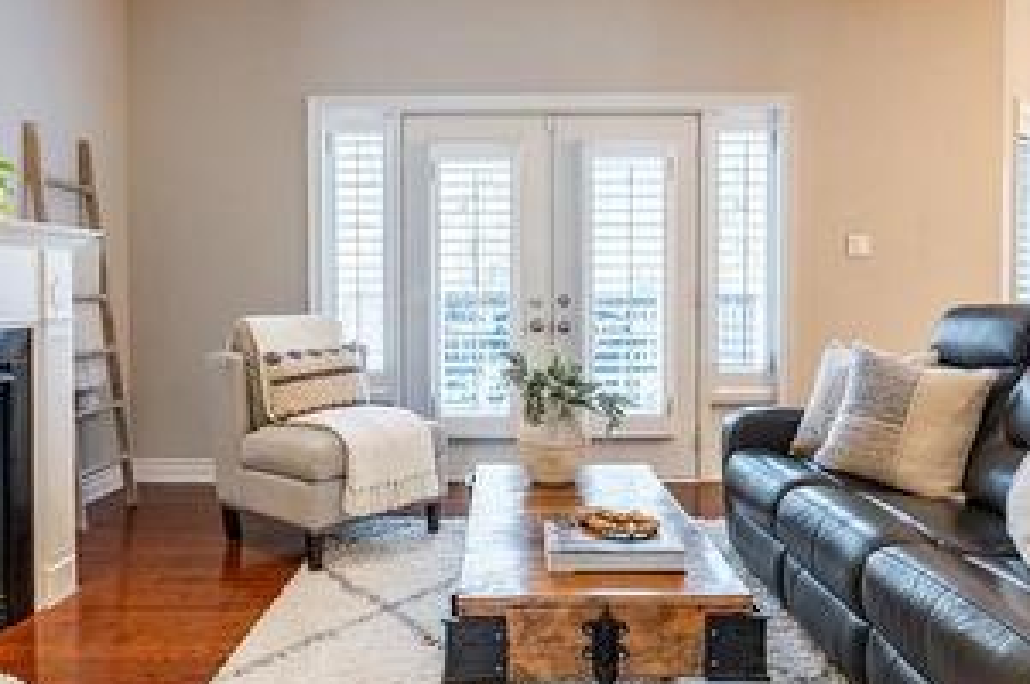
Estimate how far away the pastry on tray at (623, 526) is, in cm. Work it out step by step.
Opposite edges: (576, 522), (660, 527)
Actual size ≈ 20.0 cm
Size in the image = √((660 − 576)² + (527 − 522)²) = 84 px
Focal length ≈ 910 px
Distance from the camera = focal length × actual size / size in the image = 910 × 20.0 / 84 = 216.7 cm
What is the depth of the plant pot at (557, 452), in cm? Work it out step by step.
Opposite edges: (554, 419), (554, 488)
Actual size ≈ 21.8 cm
Size in the image = 488 − 419 = 69 px
Distance from the camera = focal length × actual size / size in the image = 910 × 21.8 / 69 = 287.5 cm
